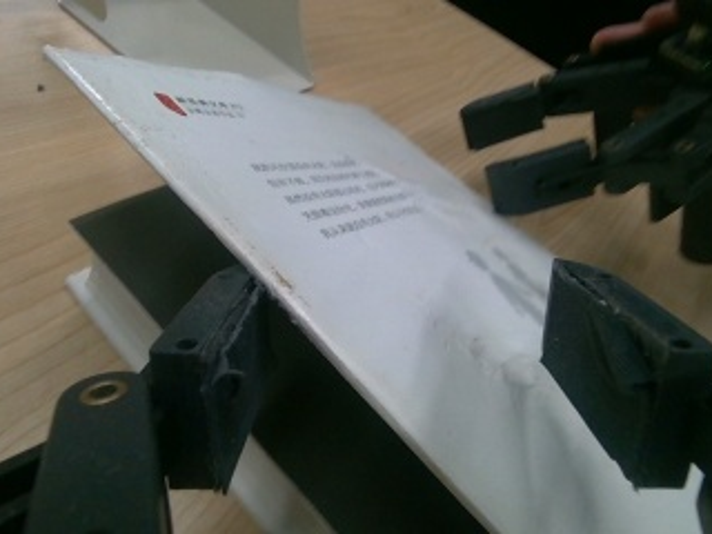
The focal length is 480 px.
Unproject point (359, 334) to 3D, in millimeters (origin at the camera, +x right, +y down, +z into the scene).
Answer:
(1, 13, 90)

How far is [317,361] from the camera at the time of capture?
0.149 m

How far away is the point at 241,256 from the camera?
0.298 ft

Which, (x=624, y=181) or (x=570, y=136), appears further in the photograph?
(x=570, y=136)

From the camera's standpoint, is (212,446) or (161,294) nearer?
(212,446)

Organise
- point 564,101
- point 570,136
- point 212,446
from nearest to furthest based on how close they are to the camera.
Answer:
point 212,446 < point 564,101 < point 570,136

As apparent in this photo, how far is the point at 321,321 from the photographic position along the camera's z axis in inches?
3.43

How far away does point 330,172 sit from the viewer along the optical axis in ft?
0.541

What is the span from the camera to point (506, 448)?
3.50 inches

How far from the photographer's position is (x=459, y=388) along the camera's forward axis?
0.310ft

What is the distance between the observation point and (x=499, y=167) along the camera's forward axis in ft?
0.627

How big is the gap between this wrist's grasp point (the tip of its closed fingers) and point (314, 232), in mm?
25

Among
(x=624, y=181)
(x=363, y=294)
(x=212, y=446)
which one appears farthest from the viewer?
(x=624, y=181)

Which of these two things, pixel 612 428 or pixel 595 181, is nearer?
pixel 612 428

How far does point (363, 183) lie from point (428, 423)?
0.350 feet

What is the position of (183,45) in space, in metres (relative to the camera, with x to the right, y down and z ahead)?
(-0.103, -0.132, 0.288)

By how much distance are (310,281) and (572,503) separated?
63 millimetres

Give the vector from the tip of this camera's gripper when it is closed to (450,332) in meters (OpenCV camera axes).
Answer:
(0.012, 0.008, 0.002)

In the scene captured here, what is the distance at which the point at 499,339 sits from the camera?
0.129m

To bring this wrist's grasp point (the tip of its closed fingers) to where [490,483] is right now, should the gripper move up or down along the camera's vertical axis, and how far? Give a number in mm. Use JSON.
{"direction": "down", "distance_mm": 29}

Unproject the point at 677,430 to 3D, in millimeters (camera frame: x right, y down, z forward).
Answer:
(46, 24, 69)

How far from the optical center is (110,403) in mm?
62

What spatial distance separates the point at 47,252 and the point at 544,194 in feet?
0.626

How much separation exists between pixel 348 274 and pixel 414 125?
238 mm

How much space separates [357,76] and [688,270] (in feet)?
0.838

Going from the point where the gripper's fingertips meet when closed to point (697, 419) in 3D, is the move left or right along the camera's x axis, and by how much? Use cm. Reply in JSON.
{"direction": "right", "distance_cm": 3.8}
